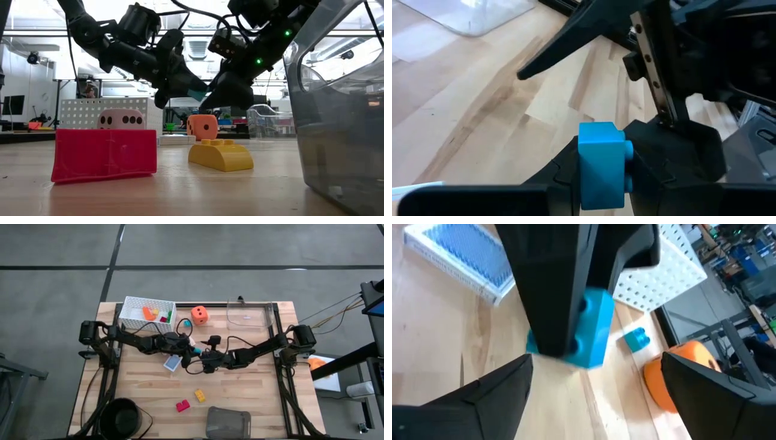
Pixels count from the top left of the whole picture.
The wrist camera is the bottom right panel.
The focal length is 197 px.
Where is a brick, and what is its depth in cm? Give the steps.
Position in the image: (593, 329)
Endpoints: (579, 366), (607, 292)
Size in the image = sqrt((607 - 579)^2 + (366 - 292)^2) = 79 px
True size: about 3.3 cm
Distance = focal length * true size / size in the image = 197 * 3.3 / 79 = 8.2 cm
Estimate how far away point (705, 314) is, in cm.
344.1
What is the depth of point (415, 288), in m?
0.159
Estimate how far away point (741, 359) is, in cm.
219.2
